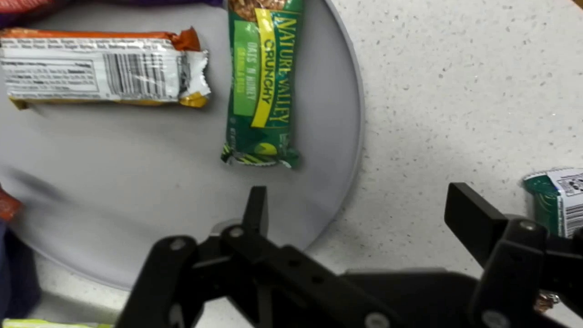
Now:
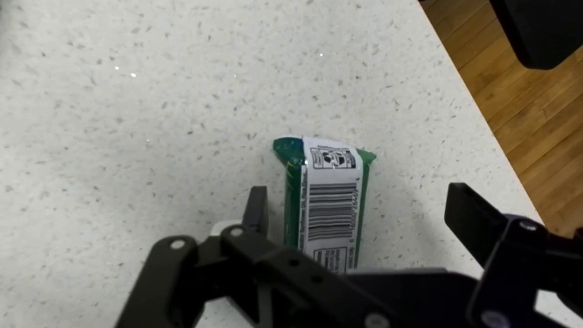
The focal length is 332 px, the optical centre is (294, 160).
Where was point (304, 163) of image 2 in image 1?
[559, 194]
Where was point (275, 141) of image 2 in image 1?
[525, 181]
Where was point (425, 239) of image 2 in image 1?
out of view
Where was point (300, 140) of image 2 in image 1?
[546, 176]
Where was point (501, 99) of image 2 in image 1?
out of view
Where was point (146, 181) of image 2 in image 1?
[438, 224]
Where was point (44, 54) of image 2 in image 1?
[377, 169]
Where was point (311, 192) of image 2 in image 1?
[567, 212]
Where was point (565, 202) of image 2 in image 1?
out of view
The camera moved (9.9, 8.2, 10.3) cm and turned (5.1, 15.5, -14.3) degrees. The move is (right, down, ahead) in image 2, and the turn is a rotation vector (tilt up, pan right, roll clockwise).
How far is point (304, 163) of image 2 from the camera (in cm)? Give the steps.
In image 1: (559, 194)
Lens distortion: small
Corrected for the turn = (559, 194) rotated by (-5.1, -15.5, 14.3) degrees = (423, 263)
Disparity in x = 423 - 304 = 119 px
Pixels from centre = 423 - 294 = 129 px
Depth = (focal length * move right - pixels from centre * move ahead) / disparity = (332 * 9.9 - 129 * 10.3) / 119 = (3286.8 - 1328.7) / 119 = 1958.1 / 119 = 16.5 cm
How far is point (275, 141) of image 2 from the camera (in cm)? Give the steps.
In image 1: (525, 181)
Lens distortion: small
Corrected for the turn = (525, 181) rotated by (-5.1, -15.5, 14.3) degrees = (400, 246)
Disparity in x = 400 - 275 = 125 px
Pixels from centre = 400 - 294 = 106 px
Depth = (focal length * move right - pixels from centre * move ahead) / disparity = (332 * 9.9 - 106 * 10.3) / 125 = (3286.8 - 1091.8) / 125 = 2195 / 125 = 17.6 cm
